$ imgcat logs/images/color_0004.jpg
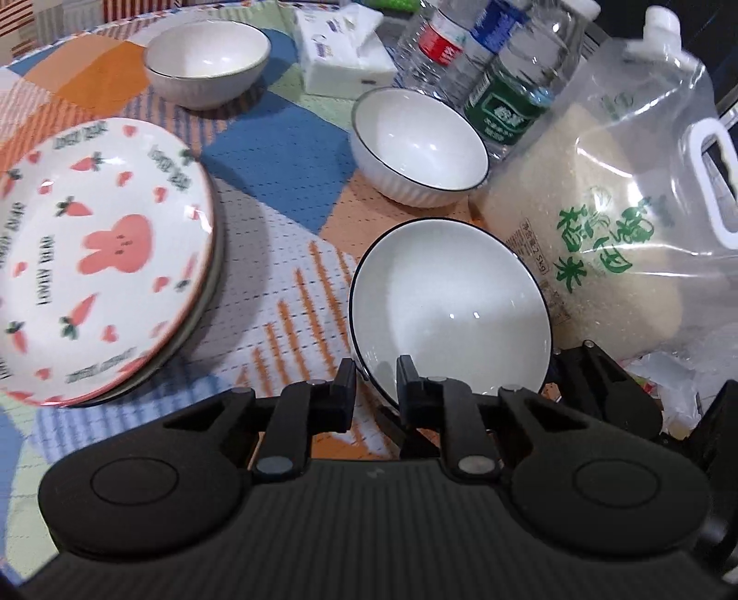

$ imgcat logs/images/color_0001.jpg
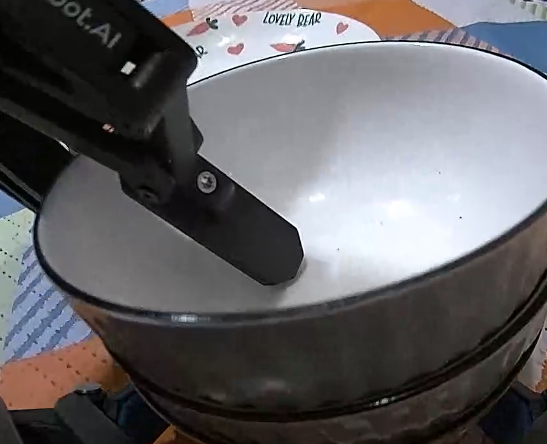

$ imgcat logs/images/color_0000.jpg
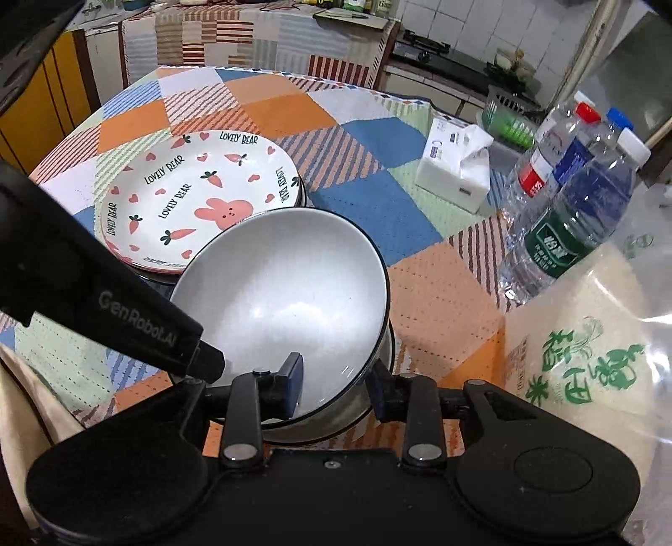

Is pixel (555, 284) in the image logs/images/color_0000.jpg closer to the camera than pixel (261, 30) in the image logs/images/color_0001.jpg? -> Yes.
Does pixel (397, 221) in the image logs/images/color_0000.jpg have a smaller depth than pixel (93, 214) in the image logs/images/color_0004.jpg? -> No.
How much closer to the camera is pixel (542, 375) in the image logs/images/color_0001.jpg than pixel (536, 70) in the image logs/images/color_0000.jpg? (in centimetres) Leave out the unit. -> 92.2
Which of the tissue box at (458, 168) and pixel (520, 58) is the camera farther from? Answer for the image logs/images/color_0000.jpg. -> pixel (520, 58)
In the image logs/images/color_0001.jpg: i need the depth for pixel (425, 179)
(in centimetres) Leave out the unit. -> 13.3
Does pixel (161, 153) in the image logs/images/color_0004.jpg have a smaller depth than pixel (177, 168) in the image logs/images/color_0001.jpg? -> No.
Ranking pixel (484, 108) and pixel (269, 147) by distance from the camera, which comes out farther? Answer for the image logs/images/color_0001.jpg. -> pixel (269, 147)
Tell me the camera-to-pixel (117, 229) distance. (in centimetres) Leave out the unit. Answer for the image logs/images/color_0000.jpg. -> 24.2
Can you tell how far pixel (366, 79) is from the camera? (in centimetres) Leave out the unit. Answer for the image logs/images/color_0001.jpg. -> 13.8
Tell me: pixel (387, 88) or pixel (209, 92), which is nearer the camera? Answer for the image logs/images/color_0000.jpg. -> pixel (209, 92)
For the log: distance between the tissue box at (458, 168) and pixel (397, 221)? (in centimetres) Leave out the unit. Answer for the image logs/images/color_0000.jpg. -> 11.1
